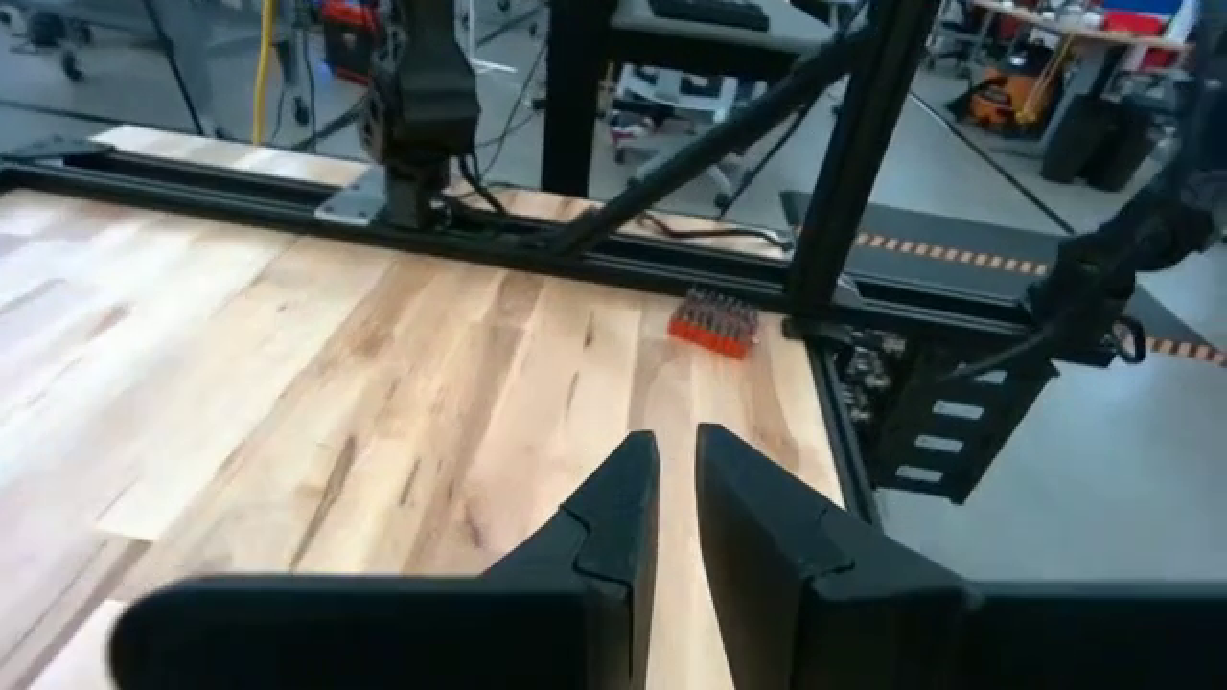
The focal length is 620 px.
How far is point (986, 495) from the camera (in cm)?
151.2
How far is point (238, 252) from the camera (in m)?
0.527
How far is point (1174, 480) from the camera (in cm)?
166.1
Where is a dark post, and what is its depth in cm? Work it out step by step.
Pixel: (825, 252)
Endpoints: (829, 144), (881, 162)
Apparent span = √((881 − 829)² + (162 − 144)²) = 55 px
Physical span ≈ 4.2 cm
Depth = focal length × physical span / apparent span = 620 × 4.2 / 55 = 47.3 cm
